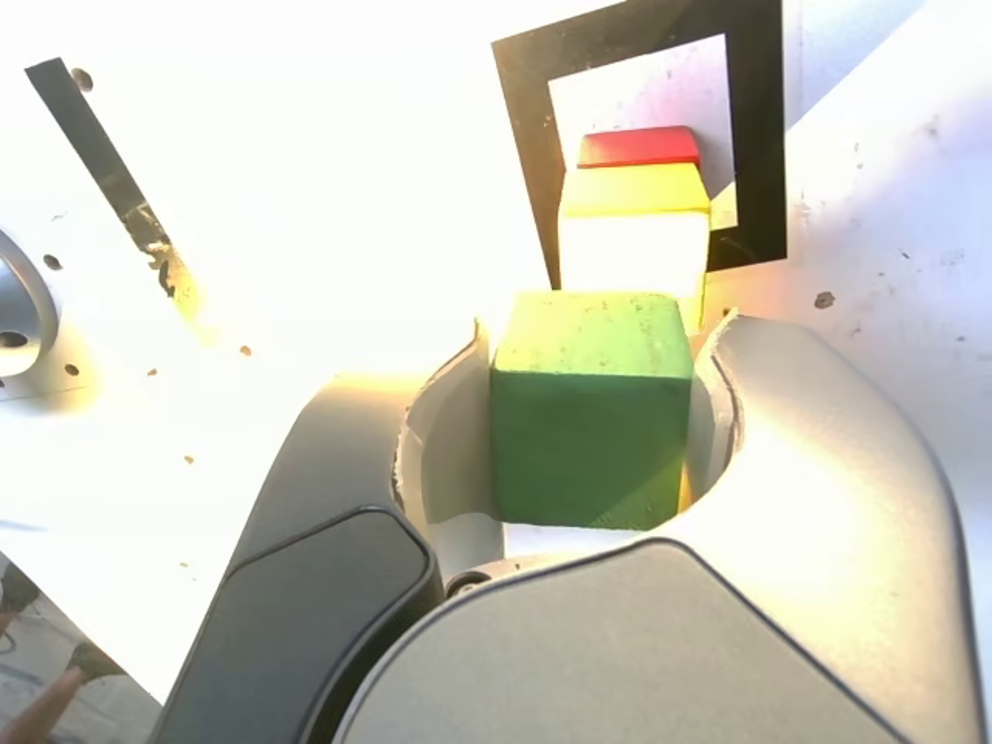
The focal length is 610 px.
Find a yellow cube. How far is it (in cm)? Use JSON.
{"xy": [637, 234], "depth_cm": 15.9}
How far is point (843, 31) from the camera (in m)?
0.199
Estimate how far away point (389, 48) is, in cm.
22.3
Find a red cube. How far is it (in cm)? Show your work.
Pixel: (637, 146)
Opposite edges: (582, 147), (696, 147)
Span in the image = 696 - 582 = 114 px
Real span ~ 3.9 cm
Distance = focal length * real span / span in the image = 610 * 3.9 / 114 = 20.9 cm
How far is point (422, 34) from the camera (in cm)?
21.9
